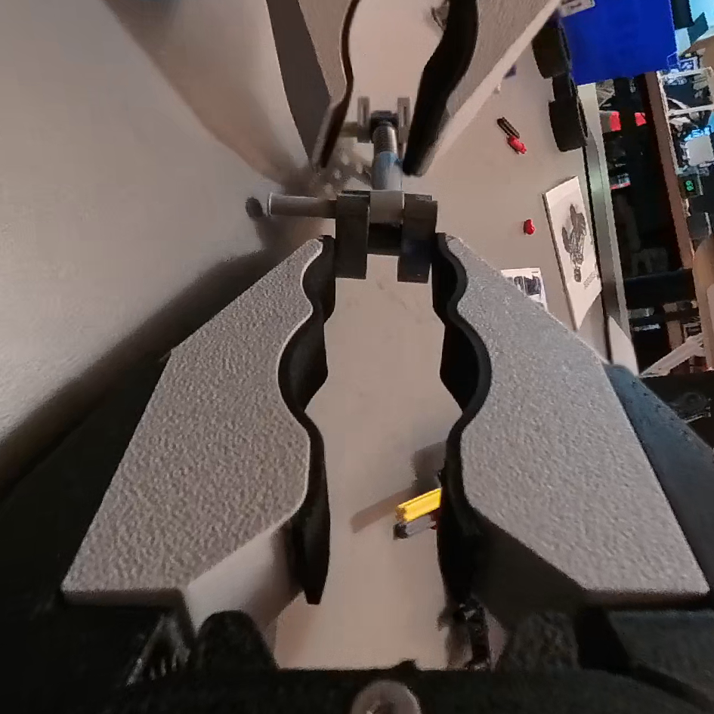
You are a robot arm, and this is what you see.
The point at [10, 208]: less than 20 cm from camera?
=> Yep.
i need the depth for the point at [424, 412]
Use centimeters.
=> 21.0 cm.
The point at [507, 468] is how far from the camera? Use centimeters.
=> 7.7 cm.
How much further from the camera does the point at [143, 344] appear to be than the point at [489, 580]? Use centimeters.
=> 3.9 cm.
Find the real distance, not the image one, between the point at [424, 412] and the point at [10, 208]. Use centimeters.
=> 14.5 cm.
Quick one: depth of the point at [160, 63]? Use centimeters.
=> 12.3 cm.
